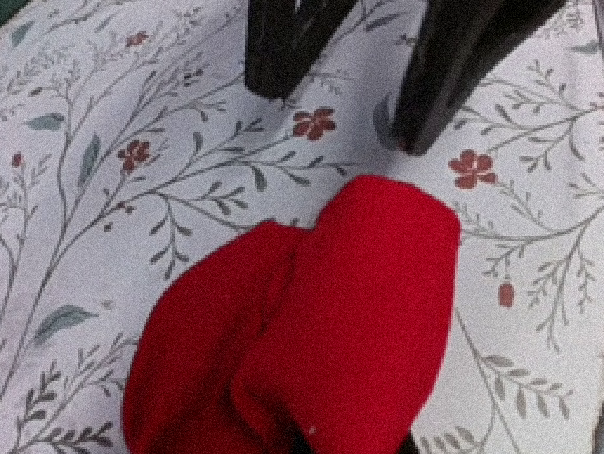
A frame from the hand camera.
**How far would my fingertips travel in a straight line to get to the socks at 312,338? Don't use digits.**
three centimetres

